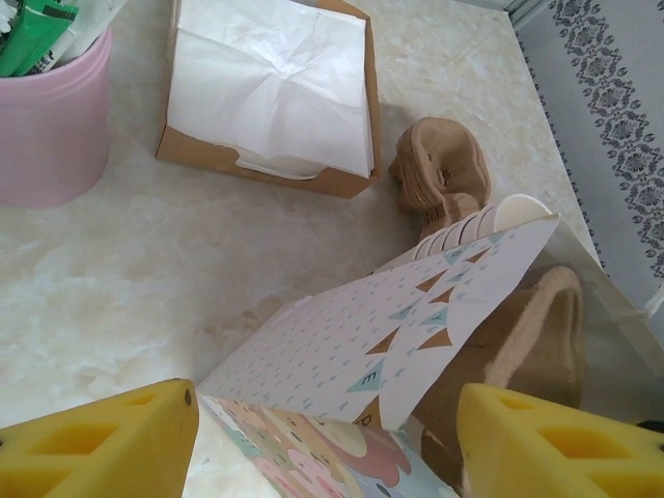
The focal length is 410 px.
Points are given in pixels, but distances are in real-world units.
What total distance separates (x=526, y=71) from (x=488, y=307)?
2.440 feet

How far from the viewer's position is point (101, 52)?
0.710ft

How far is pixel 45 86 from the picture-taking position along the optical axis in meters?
0.20

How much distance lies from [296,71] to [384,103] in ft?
0.51

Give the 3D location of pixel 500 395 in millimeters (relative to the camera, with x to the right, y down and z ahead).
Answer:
(36, 29, 82)

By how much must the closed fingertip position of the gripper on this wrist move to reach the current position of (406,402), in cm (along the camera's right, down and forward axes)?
(2.1, 0.7, 1.8)

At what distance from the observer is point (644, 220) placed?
663mm

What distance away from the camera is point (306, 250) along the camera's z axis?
1.349ft

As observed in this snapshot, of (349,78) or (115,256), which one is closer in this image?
(115,256)

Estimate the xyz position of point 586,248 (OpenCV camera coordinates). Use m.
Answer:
(0.425, -0.007, 0.657)

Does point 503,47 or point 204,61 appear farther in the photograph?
point 503,47

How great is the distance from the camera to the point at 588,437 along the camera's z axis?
7.0 centimetres

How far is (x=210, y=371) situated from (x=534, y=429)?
0.31 m

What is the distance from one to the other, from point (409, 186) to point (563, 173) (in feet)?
1.32

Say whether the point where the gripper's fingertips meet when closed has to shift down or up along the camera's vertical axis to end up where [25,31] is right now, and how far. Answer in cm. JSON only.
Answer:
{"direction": "up", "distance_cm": 11.5}

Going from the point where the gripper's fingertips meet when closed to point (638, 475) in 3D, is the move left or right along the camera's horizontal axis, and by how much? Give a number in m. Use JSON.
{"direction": "right", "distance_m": 0.044}

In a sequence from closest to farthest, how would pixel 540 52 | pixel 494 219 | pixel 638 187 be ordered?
1. pixel 494 219
2. pixel 638 187
3. pixel 540 52

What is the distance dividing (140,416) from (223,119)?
32.0 cm

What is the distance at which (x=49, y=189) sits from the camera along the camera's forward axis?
0.953 feet

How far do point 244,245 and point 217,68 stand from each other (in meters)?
0.16

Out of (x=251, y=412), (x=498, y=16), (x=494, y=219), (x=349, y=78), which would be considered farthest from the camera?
(x=498, y=16)

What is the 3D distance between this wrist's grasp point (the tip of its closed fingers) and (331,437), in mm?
57

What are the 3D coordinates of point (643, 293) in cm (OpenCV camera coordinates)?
(53.5, 6.8, 67.7)

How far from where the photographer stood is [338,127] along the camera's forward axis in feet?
1.33

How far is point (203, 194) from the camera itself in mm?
376

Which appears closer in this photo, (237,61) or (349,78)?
(237,61)

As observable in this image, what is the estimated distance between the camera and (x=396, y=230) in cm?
47.5
